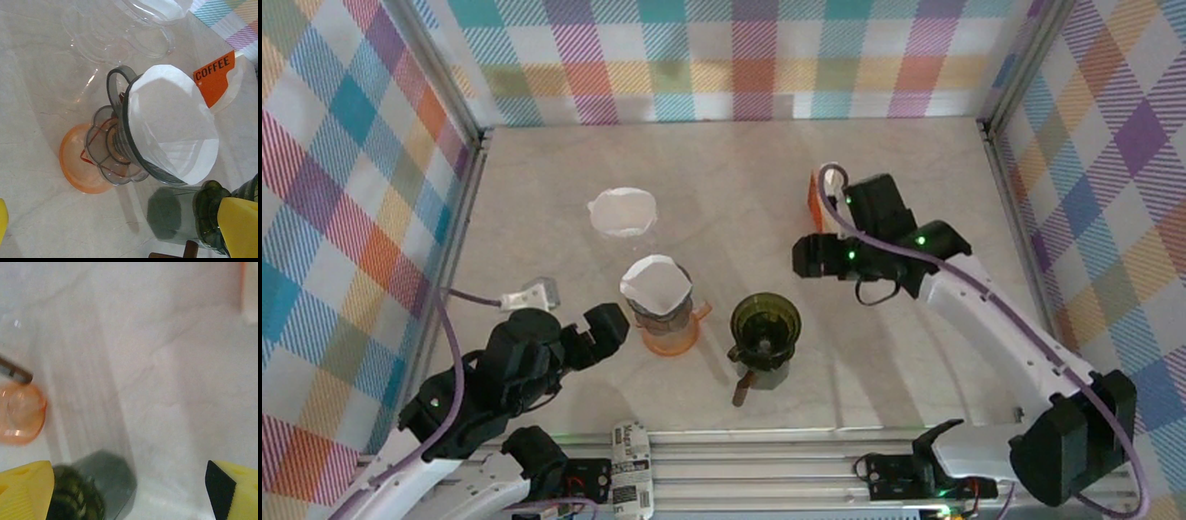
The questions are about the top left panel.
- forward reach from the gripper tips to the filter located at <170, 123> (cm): 13.2
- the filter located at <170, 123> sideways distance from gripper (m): 0.062 to the right
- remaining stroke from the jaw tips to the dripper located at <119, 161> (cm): 12.8
